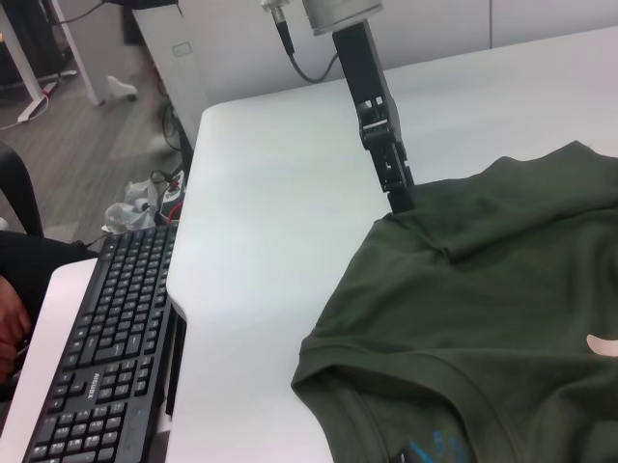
Quick one: point (193, 195) or point (97, 294), which is farther out from the camera?
Answer: Point (97, 294), I'd say.
If I'm looking through this camera, how far away is point (159, 147)?
Answer: The camera is 2.50m from point (159, 147).
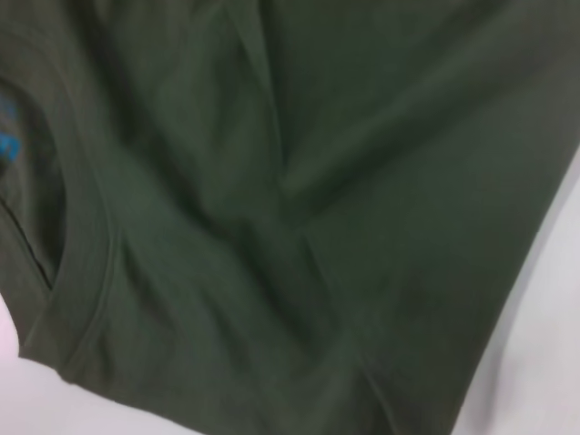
If I'm looking through this camera, how far away is point (194, 193)?
Answer: The camera is 0.23m from point (194, 193).
